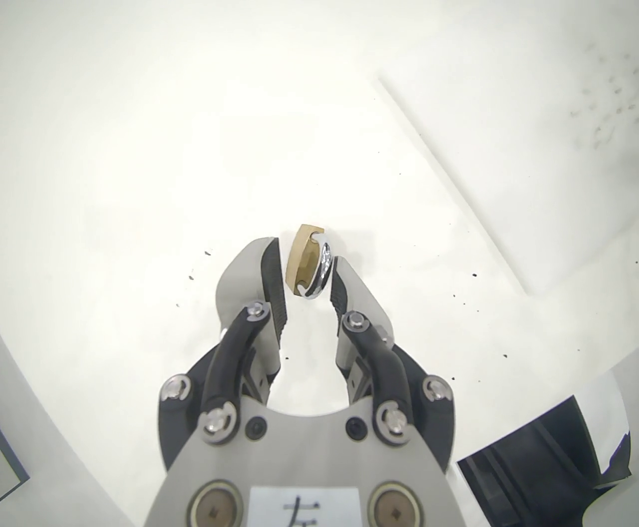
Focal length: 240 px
Question: how far away is the flat white sheet located at (500, 209) from the camera in this shot
Answer in centimeters. Use a full sentence.
Answer: Relative to the camera, the flat white sheet located at (500, 209) sits at a depth of 16.6 centimetres.

Question: closer one? the small padlock located at (304, 264) / the point at (152, 38)
Use a full sentence.
Answer: Comparing the small padlock located at (304, 264) and the point at (152, 38), the smaller distance from the camera belongs to the small padlock located at (304, 264).

Question: Which is farther out, the point at (370, 392) or the point at (544, 229)? Use a full sentence.
Answer: In terms of distance to the camera, between the point at (370, 392) and the point at (544, 229) the larger belongs to the point at (544, 229).

